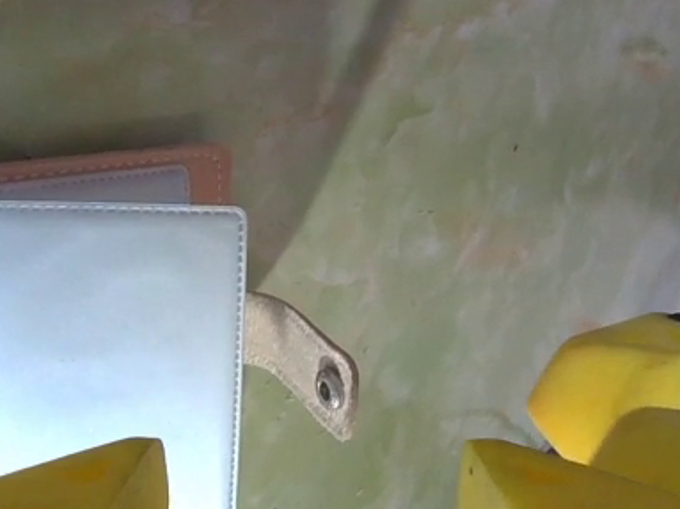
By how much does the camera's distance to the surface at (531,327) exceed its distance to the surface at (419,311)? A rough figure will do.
9 cm
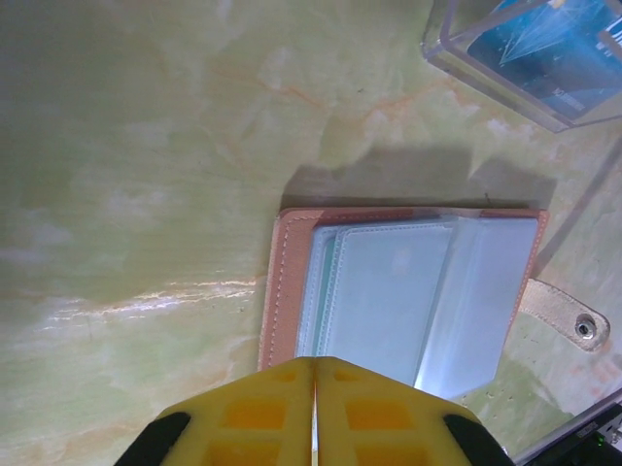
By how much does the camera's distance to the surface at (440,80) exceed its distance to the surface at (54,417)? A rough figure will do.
3 cm
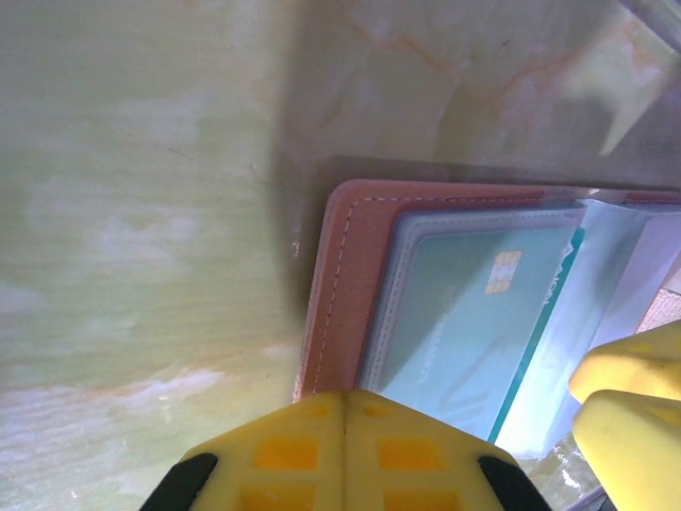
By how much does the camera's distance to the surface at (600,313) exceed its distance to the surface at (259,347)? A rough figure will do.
7 cm
